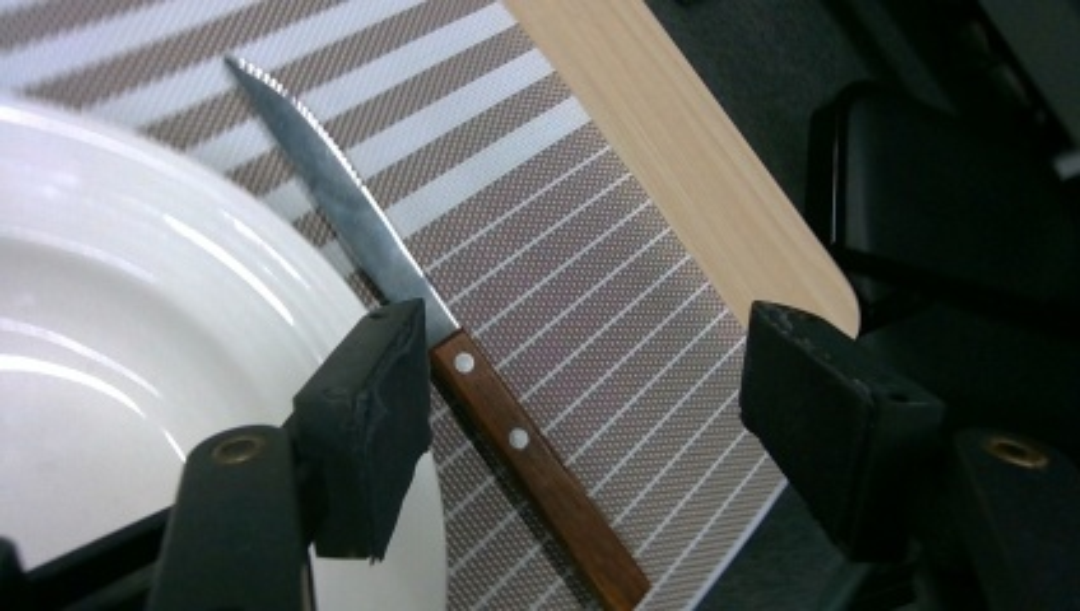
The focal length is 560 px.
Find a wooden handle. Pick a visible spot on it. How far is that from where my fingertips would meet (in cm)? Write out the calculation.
Where the fingertips would meet: at (582, 337), depth ≈ 11.2 cm
Wooden handle: at (610, 568), depth ≈ 16.2 cm
Forward = object depth - fingertip depth = 16.2 - 11.2 = 5.0 cm
Right of the fingertips ≈ 1.2 cm
Down from the fingertips ≈ 7.1 cm
Total distance = √(forward² + right² + down²) = √(5.0² + 1.2² + 7.1²) = 8.8 cm
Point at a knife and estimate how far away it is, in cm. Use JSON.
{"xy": [467, 375], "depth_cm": 16.2}
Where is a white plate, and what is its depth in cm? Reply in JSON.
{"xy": [177, 311], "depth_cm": 12.8}
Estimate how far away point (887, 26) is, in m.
1.364
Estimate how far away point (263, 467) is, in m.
0.061
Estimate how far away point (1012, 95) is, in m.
1.413
